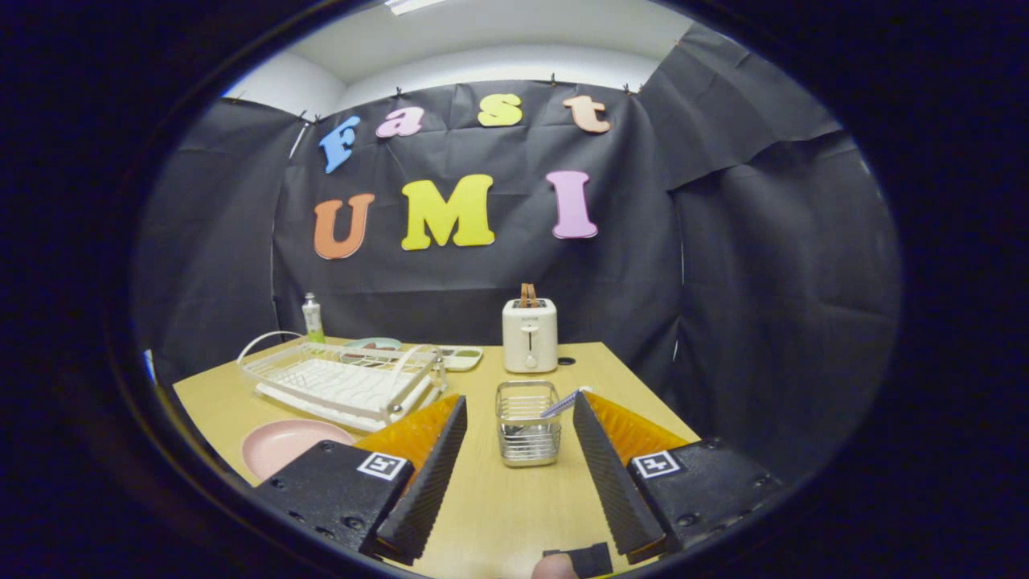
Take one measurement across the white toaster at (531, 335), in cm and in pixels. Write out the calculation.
Real size: about 11.3 cm
Edge pixels: (502, 335), (556, 335)
Size in pixels = 556 - 502 = 54 px
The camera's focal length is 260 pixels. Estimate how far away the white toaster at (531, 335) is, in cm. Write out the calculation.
Depth = focal length * real size / size in pixels = 260 * 11.3 / 54 = 54.4 cm
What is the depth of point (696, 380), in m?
0.715
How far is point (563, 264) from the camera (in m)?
0.858
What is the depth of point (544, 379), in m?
0.503
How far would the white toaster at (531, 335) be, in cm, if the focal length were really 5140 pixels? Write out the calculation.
Depth = focal length * real size / size in pixels = 5140 * 11.3 / 54 = 1075.6 cm
